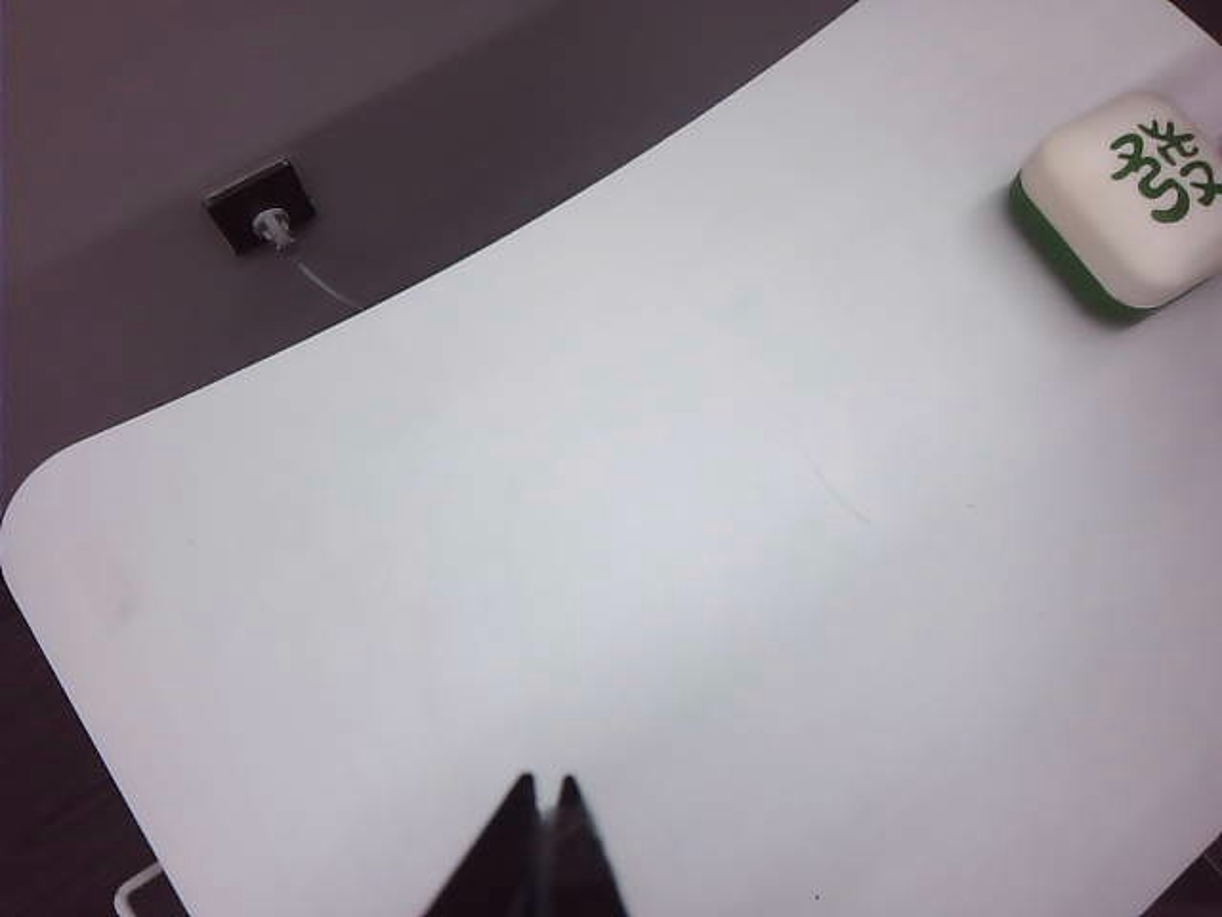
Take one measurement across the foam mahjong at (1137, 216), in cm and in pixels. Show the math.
Actual span ≈ 10.4 cm
Endpoints: (1077, 119), (1185, 292)
Apparent span = √((1185 − 1077)² + (292 − 119)²) = 204 px
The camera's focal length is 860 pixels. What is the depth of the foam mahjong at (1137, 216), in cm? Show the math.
Depth = focal length × actual span / apparent span = 860 × 10.4 / 204 = 43.8 cm
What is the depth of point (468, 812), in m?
0.378
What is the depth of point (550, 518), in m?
0.421
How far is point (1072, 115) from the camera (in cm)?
51.3
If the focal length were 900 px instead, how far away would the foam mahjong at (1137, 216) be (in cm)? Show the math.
Depth = focal length × actual span / apparent span = 900 × 10.4 / 204 = 45.9 cm
